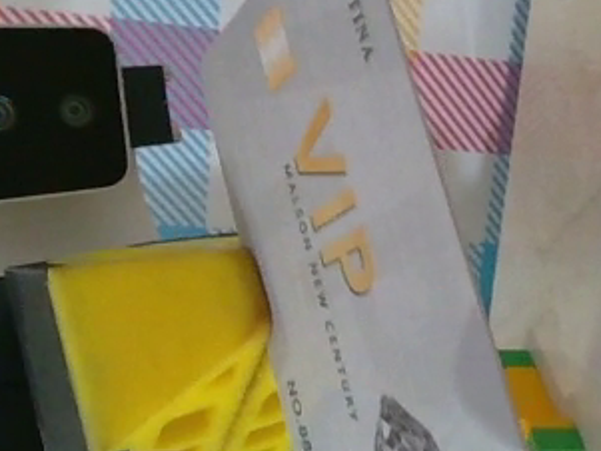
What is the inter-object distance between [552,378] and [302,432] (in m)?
0.454

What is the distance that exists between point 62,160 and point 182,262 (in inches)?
3.16

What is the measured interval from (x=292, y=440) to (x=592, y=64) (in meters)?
0.441

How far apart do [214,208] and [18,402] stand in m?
0.541

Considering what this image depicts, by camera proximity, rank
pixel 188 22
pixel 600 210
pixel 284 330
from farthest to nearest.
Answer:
1. pixel 188 22
2. pixel 600 210
3. pixel 284 330

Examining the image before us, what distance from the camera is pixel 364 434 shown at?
0.110 meters

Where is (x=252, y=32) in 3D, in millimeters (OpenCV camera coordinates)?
(-7, -30, 122)

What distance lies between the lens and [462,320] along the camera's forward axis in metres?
0.090

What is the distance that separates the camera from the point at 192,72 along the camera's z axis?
0.689 meters

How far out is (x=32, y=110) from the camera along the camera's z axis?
199 mm

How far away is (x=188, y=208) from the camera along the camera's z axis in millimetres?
716

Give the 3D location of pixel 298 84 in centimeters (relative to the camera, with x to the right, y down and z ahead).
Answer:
(0.0, -2.0, 11.3)

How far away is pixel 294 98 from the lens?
0.114 metres

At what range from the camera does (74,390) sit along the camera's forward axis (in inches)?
5.37

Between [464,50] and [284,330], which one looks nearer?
[284,330]

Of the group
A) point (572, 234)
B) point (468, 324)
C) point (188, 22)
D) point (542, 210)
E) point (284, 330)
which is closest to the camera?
point (468, 324)

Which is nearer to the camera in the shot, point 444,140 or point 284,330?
point 284,330

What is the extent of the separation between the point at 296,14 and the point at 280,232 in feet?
0.109

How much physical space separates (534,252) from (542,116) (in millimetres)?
104

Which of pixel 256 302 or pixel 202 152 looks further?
pixel 202 152

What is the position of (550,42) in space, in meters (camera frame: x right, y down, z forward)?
(0.189, -0.139, 0.572)

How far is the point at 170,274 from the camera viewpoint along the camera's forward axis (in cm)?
13.4

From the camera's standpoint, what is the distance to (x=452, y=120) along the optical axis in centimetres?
71.5
